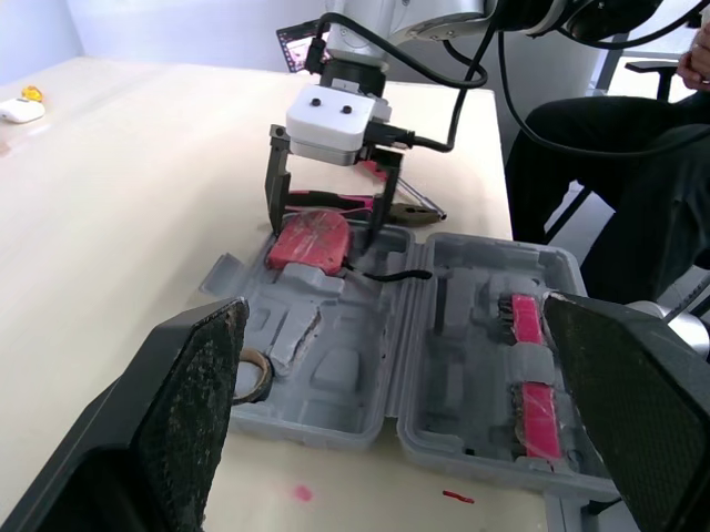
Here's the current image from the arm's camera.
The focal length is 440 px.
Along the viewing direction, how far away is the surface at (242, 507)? The camera is 21.8 cm from the surface at (242, 507).
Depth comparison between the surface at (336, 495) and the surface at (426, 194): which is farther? The surface at (426, 194) is farther.
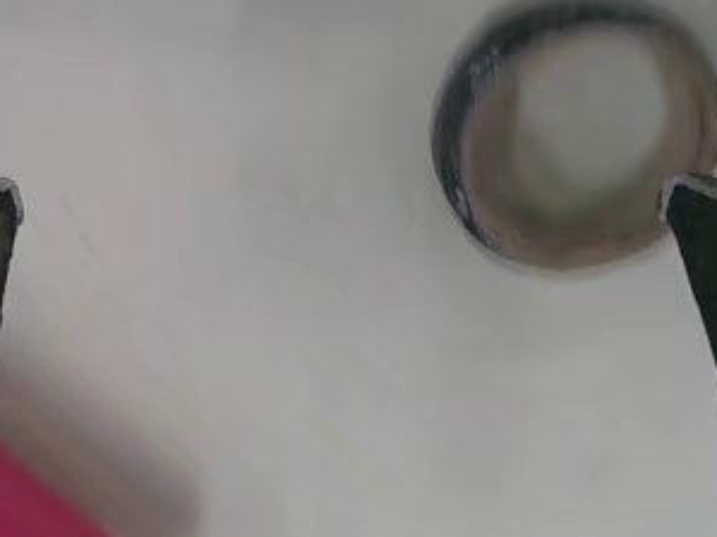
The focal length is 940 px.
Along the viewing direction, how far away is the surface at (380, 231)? The camera is 14.8 cm from the surface at (380, 231).
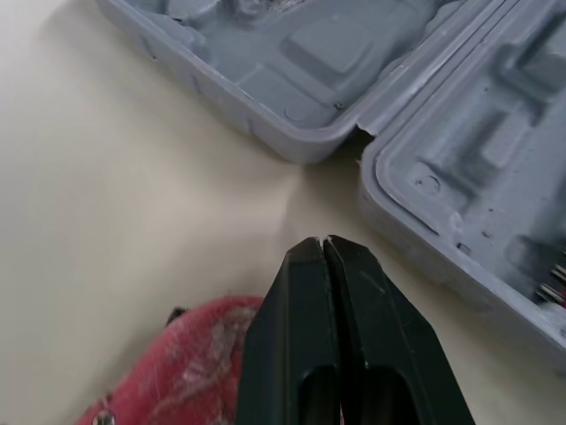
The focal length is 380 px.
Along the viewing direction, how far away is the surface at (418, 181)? The camera is 11.5 cm from the surface at (418, 181).
